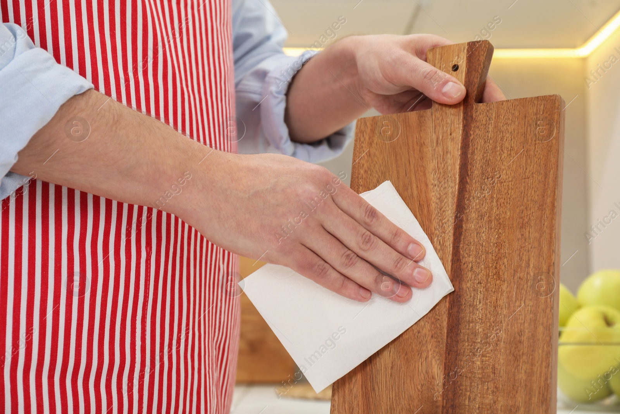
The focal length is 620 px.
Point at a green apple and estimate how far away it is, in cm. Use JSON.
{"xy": [581, 387], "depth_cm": 49.9}
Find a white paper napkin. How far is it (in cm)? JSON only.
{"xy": [340, 317], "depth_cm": 38.4}
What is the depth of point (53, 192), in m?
0.351
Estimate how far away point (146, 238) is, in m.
0.380
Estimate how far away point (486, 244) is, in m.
0.369
